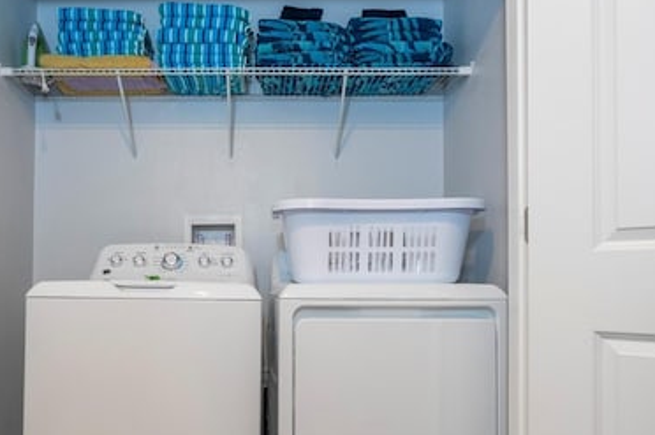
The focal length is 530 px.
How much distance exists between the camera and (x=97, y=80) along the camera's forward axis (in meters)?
1.99

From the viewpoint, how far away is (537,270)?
50.7 inches

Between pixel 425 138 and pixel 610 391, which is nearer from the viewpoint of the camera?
pixel 610 391

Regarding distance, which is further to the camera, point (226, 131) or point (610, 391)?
point (226, 131)

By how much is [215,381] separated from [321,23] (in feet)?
4.52

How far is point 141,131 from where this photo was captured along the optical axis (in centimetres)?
223

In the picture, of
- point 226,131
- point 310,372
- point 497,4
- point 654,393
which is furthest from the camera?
point 226,131

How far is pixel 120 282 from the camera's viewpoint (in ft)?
4.40

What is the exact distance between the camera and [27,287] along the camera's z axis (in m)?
2.03

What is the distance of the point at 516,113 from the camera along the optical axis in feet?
4.45

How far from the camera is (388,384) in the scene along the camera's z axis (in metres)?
1.43

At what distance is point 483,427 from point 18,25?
2.21m

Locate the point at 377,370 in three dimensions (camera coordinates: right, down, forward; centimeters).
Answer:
(13, 42, 143)

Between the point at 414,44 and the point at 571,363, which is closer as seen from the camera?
the point at 571,363

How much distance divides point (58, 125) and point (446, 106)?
5.44 feet

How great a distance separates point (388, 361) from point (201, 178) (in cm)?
122

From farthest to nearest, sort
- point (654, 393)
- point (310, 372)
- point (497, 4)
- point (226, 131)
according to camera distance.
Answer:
point (226, 131) > point (497, 4) > point (310, 372) > point (654, 393)

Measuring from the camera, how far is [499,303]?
151 centimetres

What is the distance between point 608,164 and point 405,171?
1.15m

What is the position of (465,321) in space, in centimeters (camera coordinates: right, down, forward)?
(36, 29, 149)

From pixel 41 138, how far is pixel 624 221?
6.92 feet

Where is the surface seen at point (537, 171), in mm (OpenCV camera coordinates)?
(468, -97, 1312)

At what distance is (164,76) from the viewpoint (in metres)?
1.97
